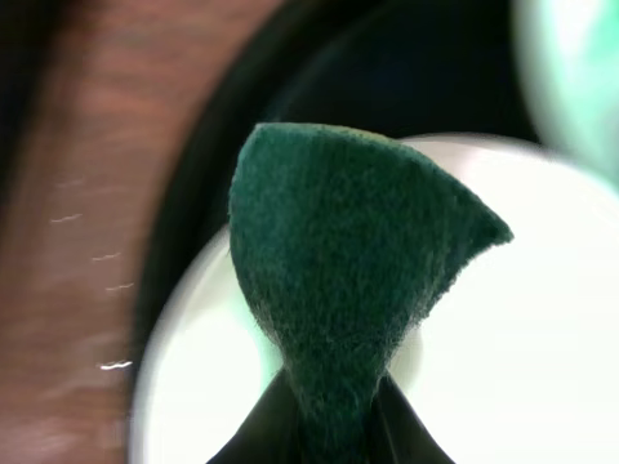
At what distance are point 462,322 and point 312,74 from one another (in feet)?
0.336

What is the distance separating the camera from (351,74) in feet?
0.492

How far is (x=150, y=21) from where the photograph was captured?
0.492 ft

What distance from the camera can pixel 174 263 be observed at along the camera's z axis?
148mm

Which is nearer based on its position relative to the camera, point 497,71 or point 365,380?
point 365,380

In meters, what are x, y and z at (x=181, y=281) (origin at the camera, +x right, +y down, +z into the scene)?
(-0.044, 0.017, 0.148)

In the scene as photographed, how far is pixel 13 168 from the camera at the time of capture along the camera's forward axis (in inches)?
5.73

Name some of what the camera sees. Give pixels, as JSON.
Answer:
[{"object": "dark green sponge", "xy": [350, 245]}]

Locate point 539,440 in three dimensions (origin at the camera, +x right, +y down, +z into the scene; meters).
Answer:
(0.083, 0.075, 0.145)

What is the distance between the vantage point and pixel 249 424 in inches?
2.54

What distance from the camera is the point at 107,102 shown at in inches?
5.84

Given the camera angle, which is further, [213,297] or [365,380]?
[213,297]

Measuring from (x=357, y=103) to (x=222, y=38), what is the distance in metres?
0.054

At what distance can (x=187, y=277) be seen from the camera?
147 mm

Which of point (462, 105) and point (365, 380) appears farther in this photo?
point (462, 105)

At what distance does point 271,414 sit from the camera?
0.067 metres

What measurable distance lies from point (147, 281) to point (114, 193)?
3.2 cm
